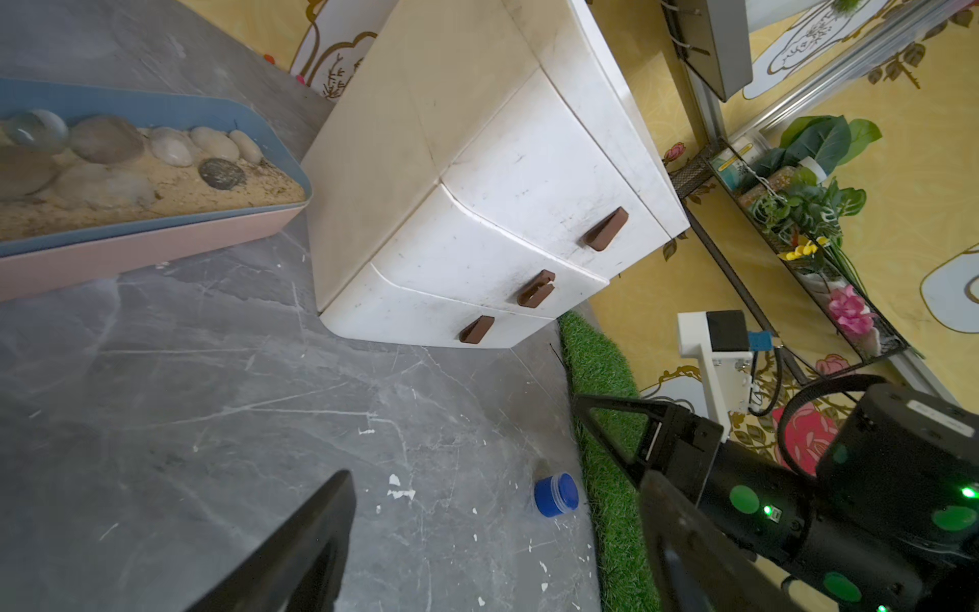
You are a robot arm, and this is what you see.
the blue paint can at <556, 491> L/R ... Right.
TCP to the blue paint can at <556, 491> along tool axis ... 16.0 cm.
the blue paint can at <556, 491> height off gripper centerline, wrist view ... 22.8 cm down.
